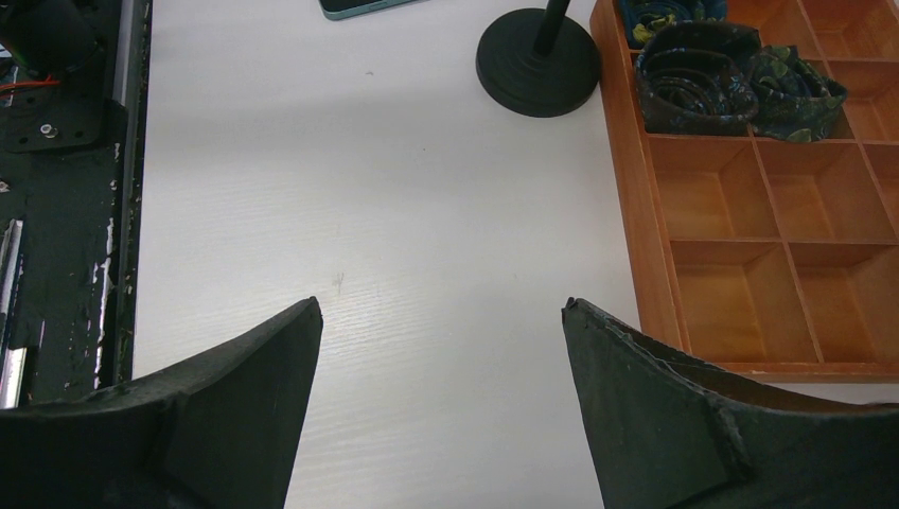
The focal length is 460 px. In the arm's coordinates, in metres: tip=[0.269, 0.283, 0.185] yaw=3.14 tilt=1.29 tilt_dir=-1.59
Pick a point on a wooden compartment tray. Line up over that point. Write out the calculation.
Wooden compartment tray: pixel (762, 214)
Spot straight below the gripper: (426, 383)
Error right in the image ~ 0.240 m
Error up in the image ~ 0.114 m
Image right, in the arm's axes = (cos(yaw), sin(yaw)) = (cos(3.14), sin(3.14)) = (-1.000, 0.002)
Image up, in the arm's axes = (-sin(yaw), cos(yaw)) = (-0.002, -1.000)
Move = error right * image right + error up * image up = 0.240 * (-1.000, 0.002) + 0.114 * (-0.002, -1.000) = (-0.240, -0.114) m
Target = tip + move = (0.269, 0.283) + (-0.240, -0.114) = (0.029, 0.169) m
Length of the move = sqrt((-0.240)**2 + (-0.114)**2) = 0.266 m
Lined up to begin with (within 0.02 m)? 0.266 >= 0.02, so no
